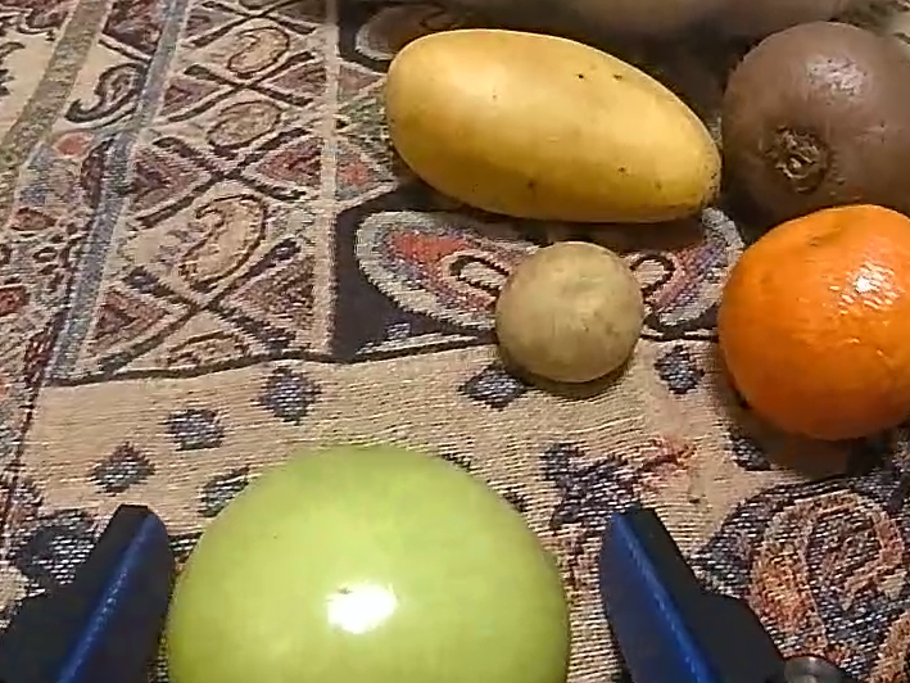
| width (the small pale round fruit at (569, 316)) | 2.5 centimeters |
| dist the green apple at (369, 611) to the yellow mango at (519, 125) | 11.0 centimeters |
